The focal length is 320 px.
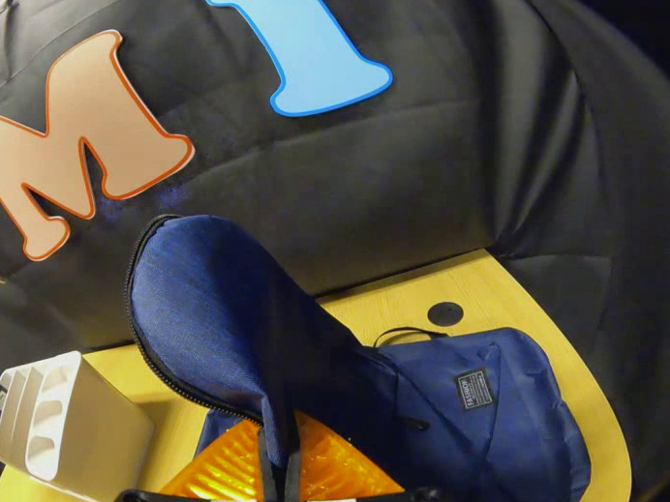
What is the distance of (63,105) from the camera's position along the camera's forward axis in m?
0.267

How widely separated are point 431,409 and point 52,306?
657 mm

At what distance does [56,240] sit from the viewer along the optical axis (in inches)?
13.73

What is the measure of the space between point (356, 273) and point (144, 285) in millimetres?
417

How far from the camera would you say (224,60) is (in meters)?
0.305

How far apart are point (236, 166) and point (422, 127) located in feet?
0.845

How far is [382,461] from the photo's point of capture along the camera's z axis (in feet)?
0.710

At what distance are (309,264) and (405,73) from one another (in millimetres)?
352

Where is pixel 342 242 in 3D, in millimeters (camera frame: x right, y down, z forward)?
(11, -15, 465)

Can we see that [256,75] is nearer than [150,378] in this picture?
Yes

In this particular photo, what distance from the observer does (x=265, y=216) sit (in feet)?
1.389

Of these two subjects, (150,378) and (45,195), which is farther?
(150,378)

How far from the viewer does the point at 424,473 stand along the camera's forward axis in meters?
0.202

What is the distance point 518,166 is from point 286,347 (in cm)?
48.9

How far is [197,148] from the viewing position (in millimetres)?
359

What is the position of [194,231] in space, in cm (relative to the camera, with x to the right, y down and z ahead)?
(-6.0, -1.1, 12.4)

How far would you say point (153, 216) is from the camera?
0.395 meters

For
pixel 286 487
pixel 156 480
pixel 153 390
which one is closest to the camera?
pixel 286 487

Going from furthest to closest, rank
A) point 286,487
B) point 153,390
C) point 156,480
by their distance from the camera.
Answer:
point 153,390, point 156,480, point 286,487

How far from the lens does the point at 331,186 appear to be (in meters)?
0.415

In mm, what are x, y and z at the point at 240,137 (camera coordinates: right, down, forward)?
(-114, -169, 362)

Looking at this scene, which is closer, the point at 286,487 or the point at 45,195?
the point at 286,487
